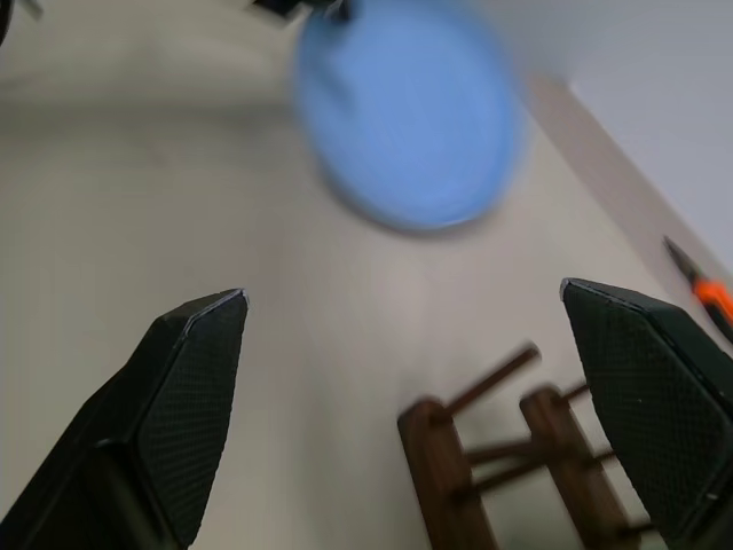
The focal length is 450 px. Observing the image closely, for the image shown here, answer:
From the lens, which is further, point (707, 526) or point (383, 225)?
point (383, 225)

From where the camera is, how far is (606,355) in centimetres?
8.5

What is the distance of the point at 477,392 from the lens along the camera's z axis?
0.233 m

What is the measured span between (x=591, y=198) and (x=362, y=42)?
1.069 feet

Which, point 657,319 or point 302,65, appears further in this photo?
point 302,65

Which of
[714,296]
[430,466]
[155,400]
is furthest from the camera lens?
[714,296]

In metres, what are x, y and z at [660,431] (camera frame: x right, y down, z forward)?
(0.047, 0.025, 0.069)

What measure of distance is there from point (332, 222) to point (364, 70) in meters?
0.118

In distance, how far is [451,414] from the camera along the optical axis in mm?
237

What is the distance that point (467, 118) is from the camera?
0.379m

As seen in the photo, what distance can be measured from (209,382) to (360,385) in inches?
7.09

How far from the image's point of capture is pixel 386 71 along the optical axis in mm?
343

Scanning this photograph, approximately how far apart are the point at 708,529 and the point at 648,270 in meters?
0.492

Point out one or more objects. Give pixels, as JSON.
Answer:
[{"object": "blue plate", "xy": [407, 115]}, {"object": "rack", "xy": [504, 460]}]

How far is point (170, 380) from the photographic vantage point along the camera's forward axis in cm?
6.5

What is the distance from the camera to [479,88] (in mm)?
382

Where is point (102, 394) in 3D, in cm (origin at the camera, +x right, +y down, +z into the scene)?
(-3.6, 1.7, 6.2)

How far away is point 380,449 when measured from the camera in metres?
0.234
